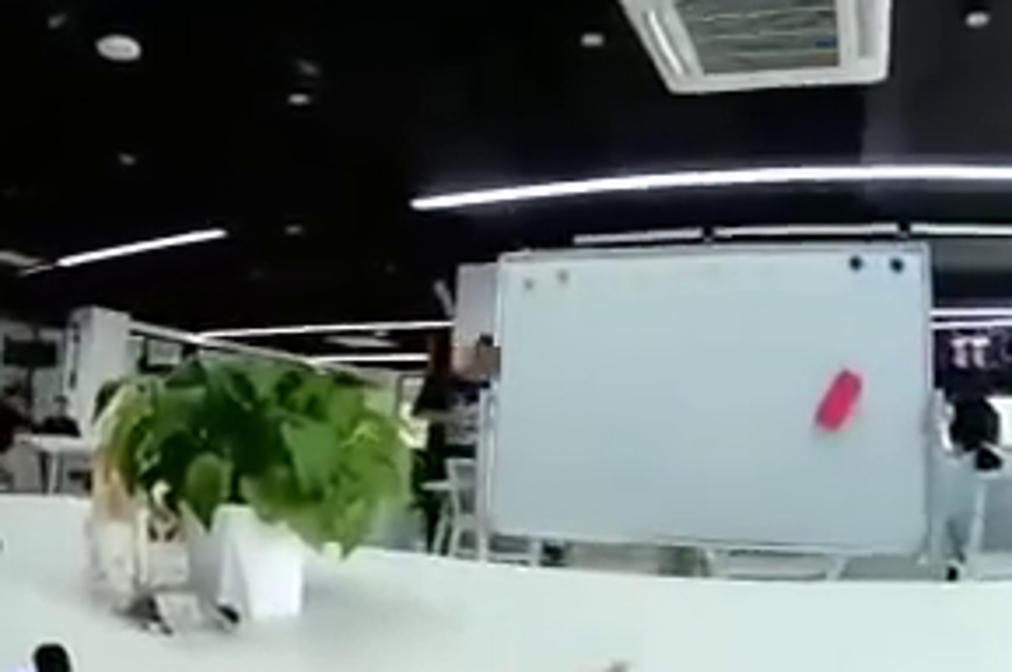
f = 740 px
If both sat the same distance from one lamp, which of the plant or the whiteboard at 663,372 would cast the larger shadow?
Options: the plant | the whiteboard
the whiteboard
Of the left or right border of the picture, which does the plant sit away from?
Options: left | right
right
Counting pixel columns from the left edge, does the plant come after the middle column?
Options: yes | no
no
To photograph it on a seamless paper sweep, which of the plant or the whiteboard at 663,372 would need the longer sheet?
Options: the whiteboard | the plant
the whiteboard
